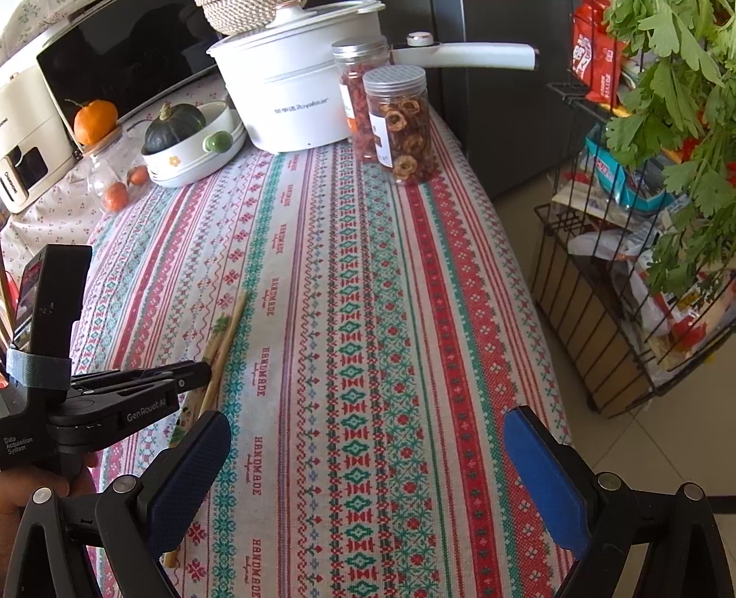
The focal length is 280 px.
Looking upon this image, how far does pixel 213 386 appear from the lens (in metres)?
0.243

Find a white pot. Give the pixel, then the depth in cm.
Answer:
[295, 92], 33.5 cm

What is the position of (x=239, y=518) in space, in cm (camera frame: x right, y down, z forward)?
(-8.6, 13.8, 18.2)

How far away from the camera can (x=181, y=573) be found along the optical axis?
0.512ft

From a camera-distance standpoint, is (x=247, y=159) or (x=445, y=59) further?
(x=247, y=159)

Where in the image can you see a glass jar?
[111, 180]

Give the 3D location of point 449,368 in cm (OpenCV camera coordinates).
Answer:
(5.3, 3.9, 22.1)

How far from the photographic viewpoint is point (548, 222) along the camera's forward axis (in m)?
0.423

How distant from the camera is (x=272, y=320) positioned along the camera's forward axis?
0.275 metres

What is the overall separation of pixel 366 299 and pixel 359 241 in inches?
2.71

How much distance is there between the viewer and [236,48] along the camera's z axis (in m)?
0.284

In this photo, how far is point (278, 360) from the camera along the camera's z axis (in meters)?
0.251

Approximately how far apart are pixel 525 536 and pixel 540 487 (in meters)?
0.106

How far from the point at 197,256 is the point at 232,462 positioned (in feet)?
0.772

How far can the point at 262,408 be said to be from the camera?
22.9cm

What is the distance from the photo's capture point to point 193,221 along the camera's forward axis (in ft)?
1.258

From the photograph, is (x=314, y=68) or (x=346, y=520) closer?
(x=346, y=520)

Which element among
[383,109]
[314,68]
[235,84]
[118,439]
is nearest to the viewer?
[118,439]

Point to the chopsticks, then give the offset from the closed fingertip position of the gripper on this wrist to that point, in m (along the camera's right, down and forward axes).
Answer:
[226, 329], offset (-0.125, -0.019, 0.146)

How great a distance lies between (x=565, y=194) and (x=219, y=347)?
433mm

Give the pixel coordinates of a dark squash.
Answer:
(173, 129)
